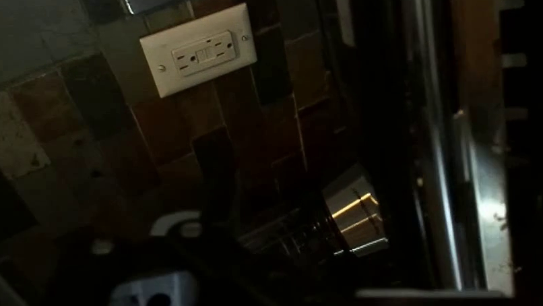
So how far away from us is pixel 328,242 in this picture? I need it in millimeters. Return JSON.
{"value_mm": 546}

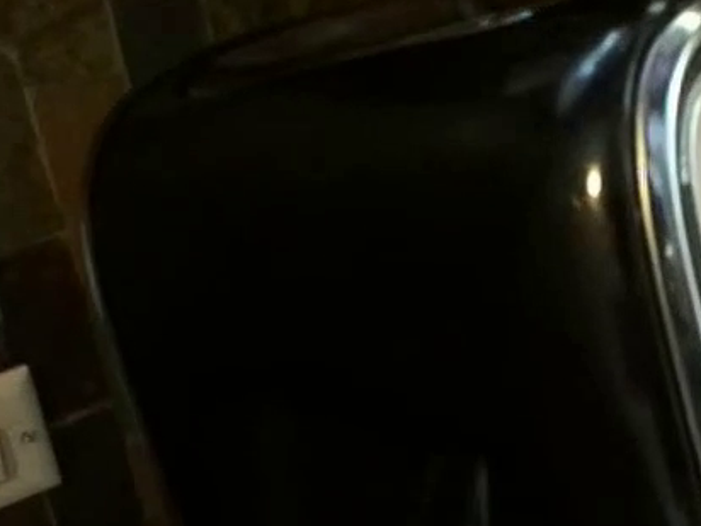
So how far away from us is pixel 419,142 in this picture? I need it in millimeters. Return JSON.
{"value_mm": 226}

